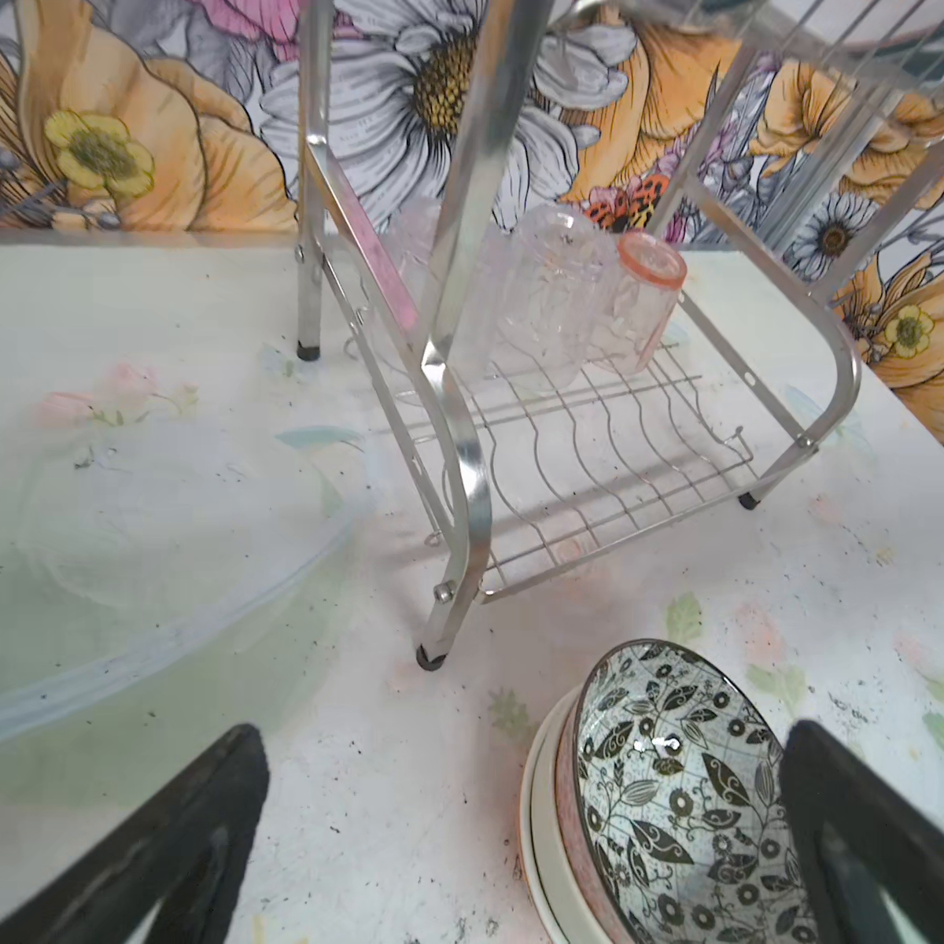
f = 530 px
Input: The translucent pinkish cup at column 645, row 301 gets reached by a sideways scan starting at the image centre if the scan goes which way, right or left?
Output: right
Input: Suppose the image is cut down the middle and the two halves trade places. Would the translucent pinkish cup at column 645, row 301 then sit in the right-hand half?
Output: no
